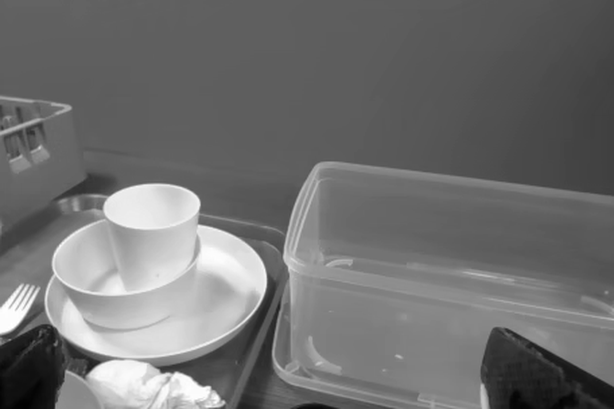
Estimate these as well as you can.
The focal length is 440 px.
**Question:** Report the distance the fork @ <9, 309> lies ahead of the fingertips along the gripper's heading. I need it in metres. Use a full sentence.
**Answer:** Counting only the direction the gripper points, the fork @ <9, 309> is ahead of the jaw tips by 0.206 m.

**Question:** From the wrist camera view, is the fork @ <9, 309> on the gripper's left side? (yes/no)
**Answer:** Yes.

